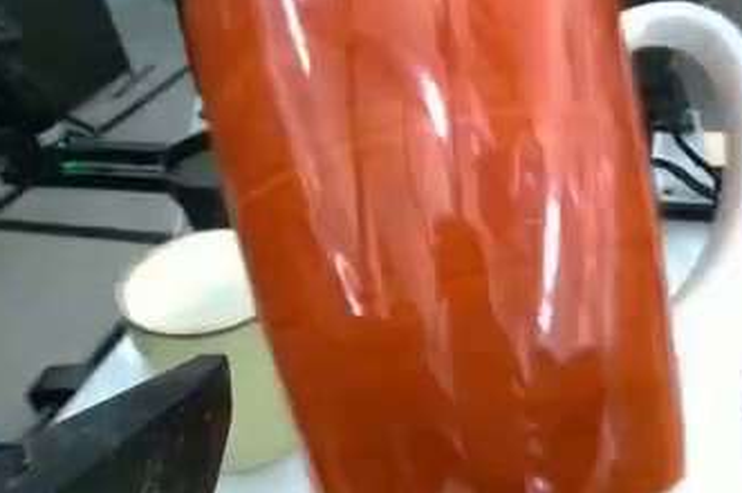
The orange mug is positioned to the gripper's left.
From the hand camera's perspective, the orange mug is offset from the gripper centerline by 0.051 m up.
